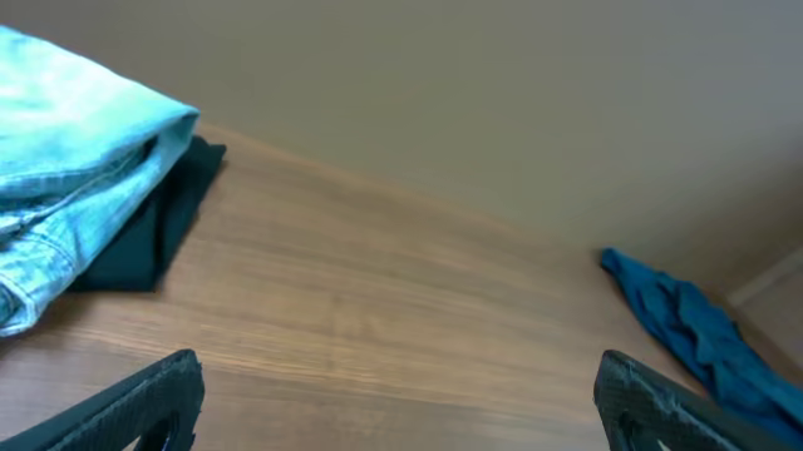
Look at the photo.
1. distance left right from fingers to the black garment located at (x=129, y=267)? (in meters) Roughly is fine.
0.20 m to the left, approximately.
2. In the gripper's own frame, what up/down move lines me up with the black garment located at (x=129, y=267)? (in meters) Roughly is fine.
Move 0.09 m down.
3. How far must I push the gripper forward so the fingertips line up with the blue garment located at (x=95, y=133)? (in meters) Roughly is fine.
Close to 0.25 m.
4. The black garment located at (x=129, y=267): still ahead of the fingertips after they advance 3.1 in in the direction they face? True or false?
true
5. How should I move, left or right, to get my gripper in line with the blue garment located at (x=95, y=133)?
Left for the blue garment located at (x=95, y=133).
